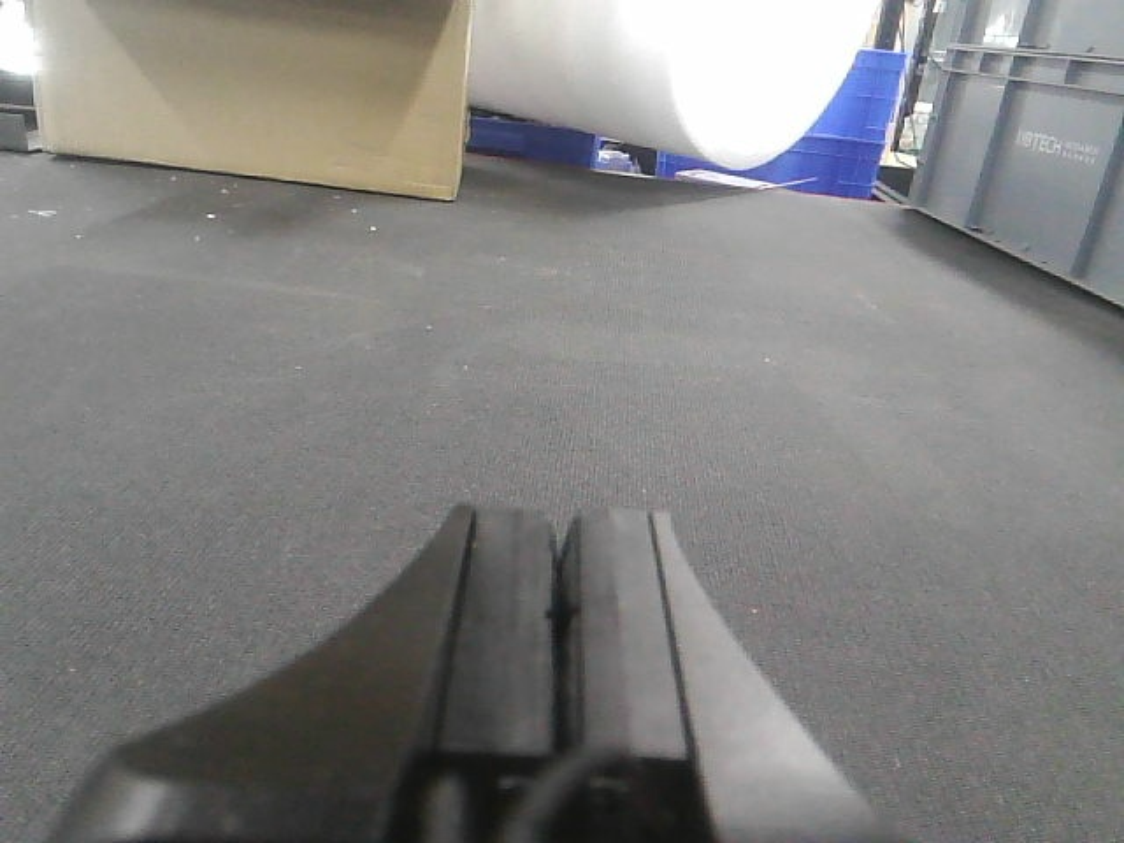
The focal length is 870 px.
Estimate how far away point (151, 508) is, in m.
0.360
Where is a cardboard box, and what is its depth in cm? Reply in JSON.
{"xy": [325, 92], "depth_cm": 94.2}
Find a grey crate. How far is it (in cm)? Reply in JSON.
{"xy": [1024, 144], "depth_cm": 101.3}
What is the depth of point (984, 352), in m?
0.696
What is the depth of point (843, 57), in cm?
126.5
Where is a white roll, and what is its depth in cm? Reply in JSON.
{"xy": [715, 79], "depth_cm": 105.0}
